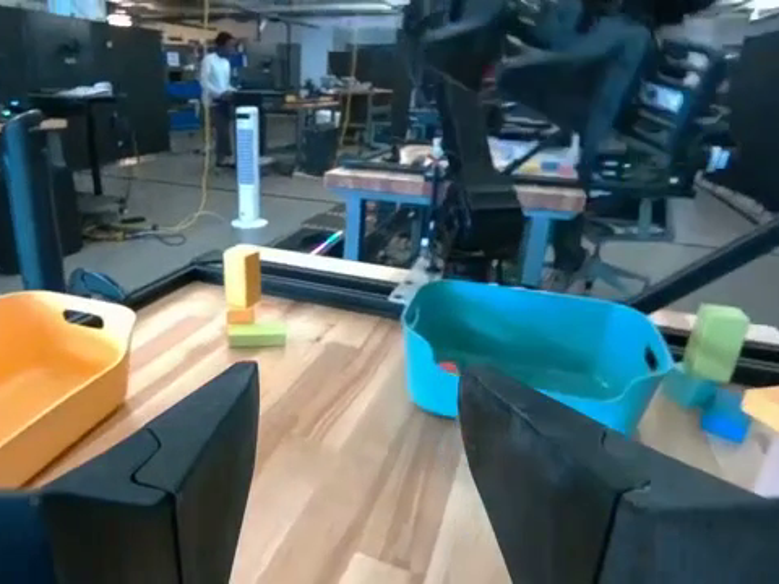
The true length of the green block near 723,322, not its pixel size, is seven centimetres.
The green block near 723,322 lies at roughly forty-five centimetres from the camera.
